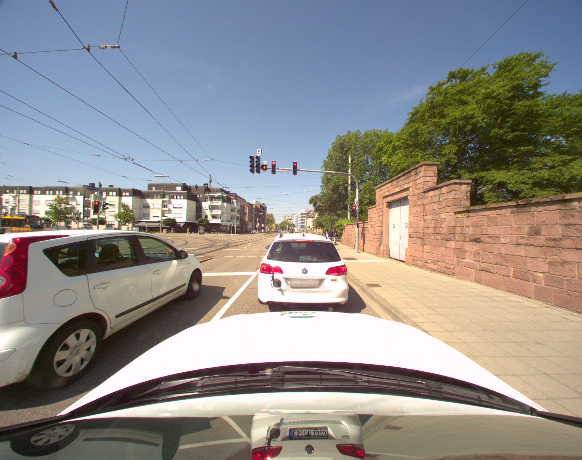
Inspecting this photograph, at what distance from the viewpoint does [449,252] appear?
6561 mm

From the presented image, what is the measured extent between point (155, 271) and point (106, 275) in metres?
0.86

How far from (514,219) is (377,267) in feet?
14.1

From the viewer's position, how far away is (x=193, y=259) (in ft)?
15.9

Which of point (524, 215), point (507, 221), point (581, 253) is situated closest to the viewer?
point (581, 253)

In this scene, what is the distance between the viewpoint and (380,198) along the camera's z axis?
12.0 metres

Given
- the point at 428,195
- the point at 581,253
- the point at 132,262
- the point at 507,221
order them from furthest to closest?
the point at 428,195, the point at 507,221, the point at 581,253, the point at 132,262

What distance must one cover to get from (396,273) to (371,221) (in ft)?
22.3

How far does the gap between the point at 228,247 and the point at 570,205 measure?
18285 millimetres

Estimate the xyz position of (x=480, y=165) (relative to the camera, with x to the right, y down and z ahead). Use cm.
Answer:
(1061, -358, 1245)

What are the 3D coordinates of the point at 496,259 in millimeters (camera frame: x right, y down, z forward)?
(4698, 696, 5078)

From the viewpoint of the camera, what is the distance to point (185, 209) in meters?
65.1

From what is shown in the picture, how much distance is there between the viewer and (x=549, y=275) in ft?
13.1

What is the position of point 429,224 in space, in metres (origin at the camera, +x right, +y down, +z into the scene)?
(4.68, -0.14, 7.60)

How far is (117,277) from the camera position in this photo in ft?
9.08

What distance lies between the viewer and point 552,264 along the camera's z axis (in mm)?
3972

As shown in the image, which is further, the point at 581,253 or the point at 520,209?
the point at 520,209

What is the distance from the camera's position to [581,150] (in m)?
12.3

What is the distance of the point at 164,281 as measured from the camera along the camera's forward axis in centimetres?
369

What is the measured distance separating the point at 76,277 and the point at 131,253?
3.13 feet

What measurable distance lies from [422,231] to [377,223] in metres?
4.42

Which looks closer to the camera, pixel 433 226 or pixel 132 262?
pixel 132 262

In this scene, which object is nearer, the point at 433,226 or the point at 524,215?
the point at 524,215
